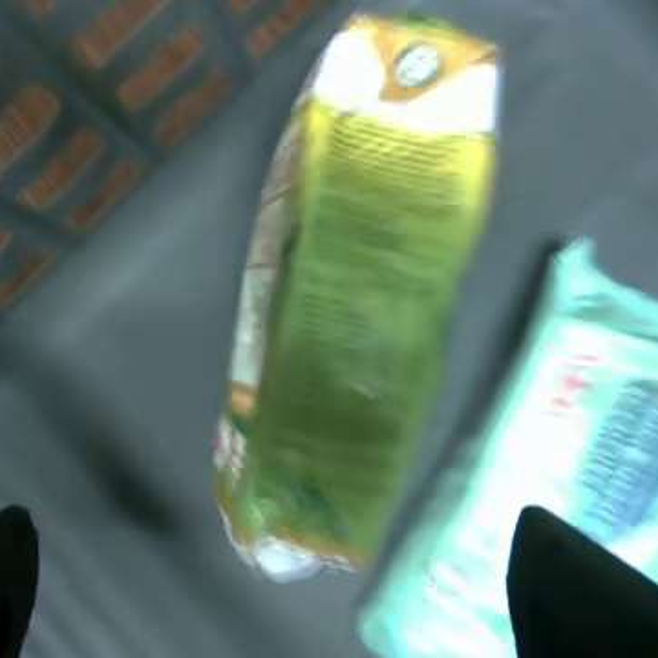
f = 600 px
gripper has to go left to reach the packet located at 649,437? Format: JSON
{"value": false}
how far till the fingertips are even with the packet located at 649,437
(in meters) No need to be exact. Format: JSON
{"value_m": 0.06}
